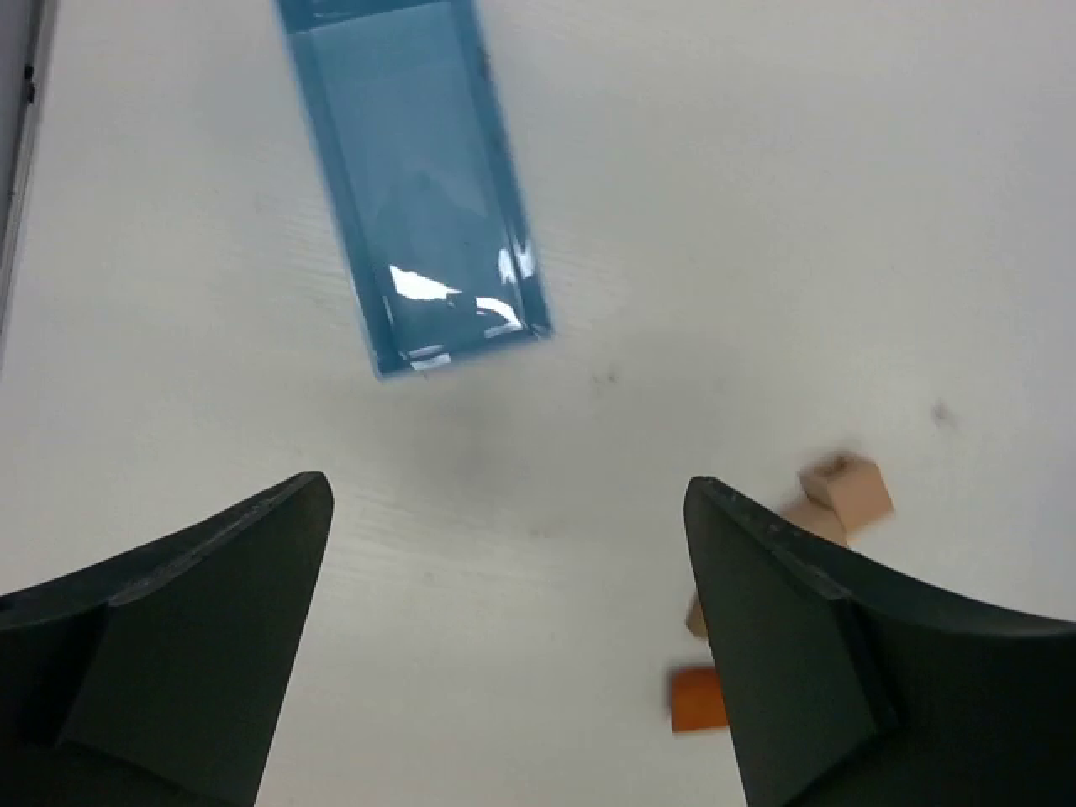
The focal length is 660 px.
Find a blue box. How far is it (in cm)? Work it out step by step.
Pixel: (429, 187)
Edge pixels: (328, 190), (508, 147)
Span in pixels = sqrt((508 - 328)^2 + (190 - 147)^2) = 185 px
Real span ≈ 9.1 cm
Depth = focal length * real span / span in pixels = 660 * 9.1 / 185 = 32.5 cm
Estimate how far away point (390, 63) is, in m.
0.315
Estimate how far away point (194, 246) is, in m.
0.317
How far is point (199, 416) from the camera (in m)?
0.327
